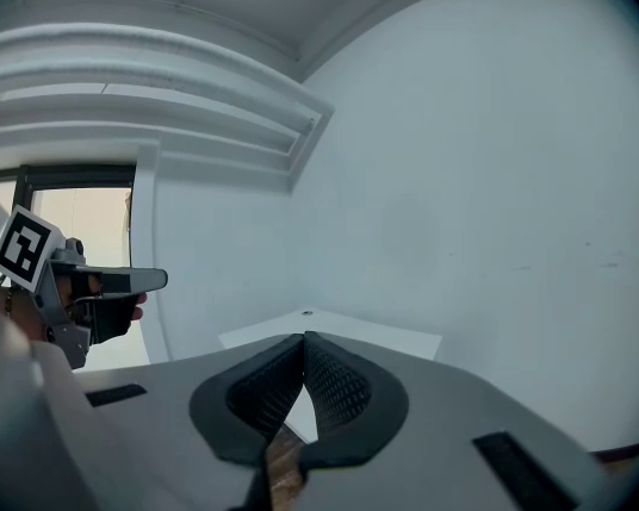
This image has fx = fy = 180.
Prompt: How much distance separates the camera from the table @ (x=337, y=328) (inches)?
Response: 33 in

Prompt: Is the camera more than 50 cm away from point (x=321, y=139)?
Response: Yes

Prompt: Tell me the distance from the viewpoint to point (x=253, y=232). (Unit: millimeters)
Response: 1133 mm

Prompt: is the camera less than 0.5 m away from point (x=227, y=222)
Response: No

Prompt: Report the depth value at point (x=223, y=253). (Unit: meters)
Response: 0.99 m

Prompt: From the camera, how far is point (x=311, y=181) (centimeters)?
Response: 116 cm

